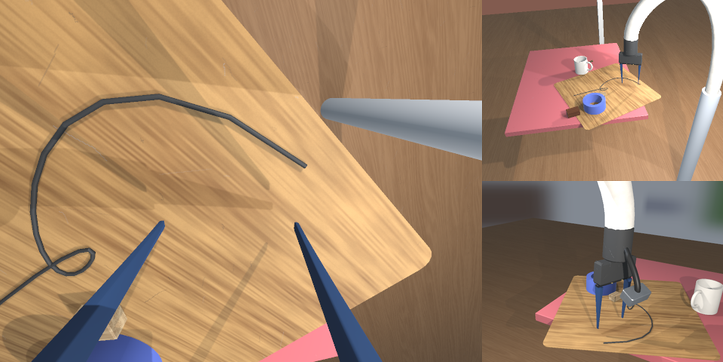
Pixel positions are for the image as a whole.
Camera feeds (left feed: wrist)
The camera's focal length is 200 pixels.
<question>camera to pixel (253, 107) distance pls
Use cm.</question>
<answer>12 centimeters or so.</answer>
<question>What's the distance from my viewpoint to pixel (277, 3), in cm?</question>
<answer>74 centimeters.</answer>
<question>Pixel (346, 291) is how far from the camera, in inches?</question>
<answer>Somewhere near 7 inches.</answer>
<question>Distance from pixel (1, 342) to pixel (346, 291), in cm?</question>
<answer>36 centimeters or so.</answer>
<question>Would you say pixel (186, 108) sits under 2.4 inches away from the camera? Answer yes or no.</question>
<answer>No.</answer>
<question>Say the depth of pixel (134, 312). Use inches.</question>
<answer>It's 8 inches away.</answer>
